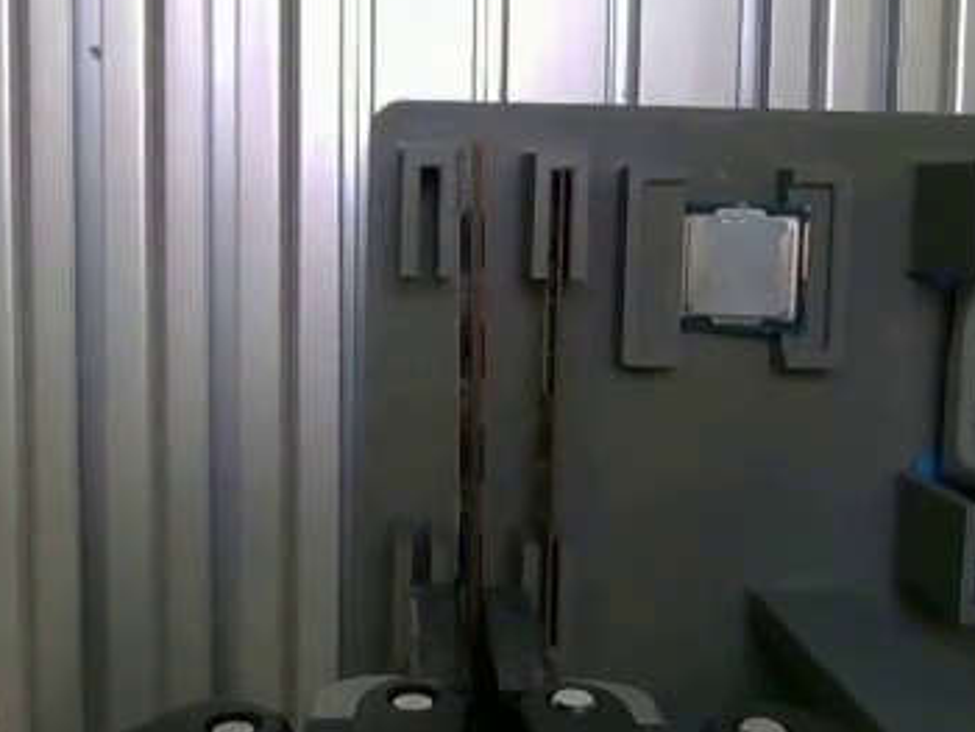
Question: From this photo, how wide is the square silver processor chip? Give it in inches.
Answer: 1.3

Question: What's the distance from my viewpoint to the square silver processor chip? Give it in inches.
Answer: 12.3

